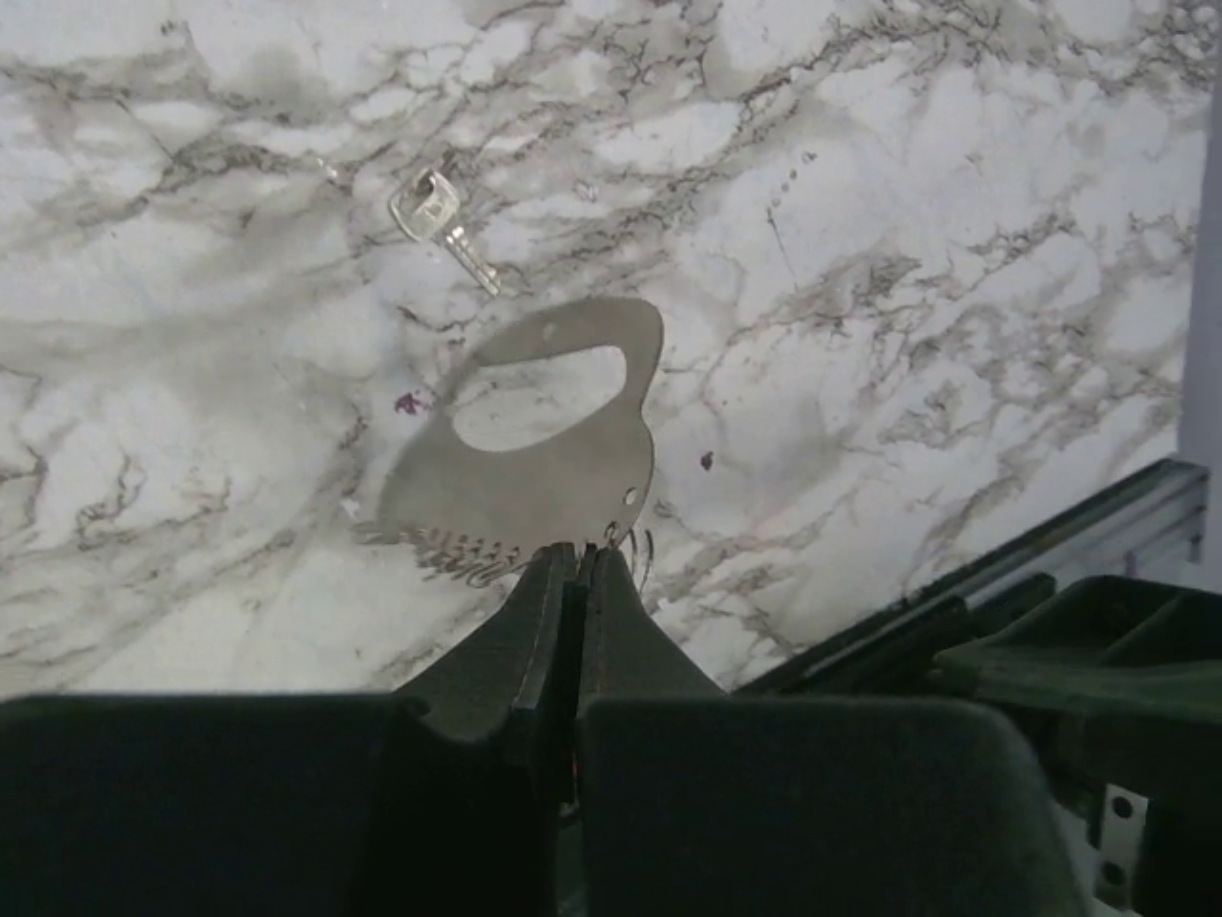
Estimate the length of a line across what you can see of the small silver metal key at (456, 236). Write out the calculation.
Actual size ≈ 4.7 cm
Edges: (406, 186), (495, 275)
Apparent size = √((495 - 406)² + (275 - 186)²) = 126 px
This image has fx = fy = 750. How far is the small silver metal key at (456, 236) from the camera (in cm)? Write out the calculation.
Depth = focal length × actual size / apparent size = 750 × 4.7 / 126 = 28.0 cm
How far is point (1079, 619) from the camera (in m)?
0.209
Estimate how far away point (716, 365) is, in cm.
36.6
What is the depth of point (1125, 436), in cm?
56.7
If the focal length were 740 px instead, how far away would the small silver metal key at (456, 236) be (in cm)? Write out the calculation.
Depth = focal length × actual size / apparent size = 740 × 4.7 / 126 = 27.6 cm
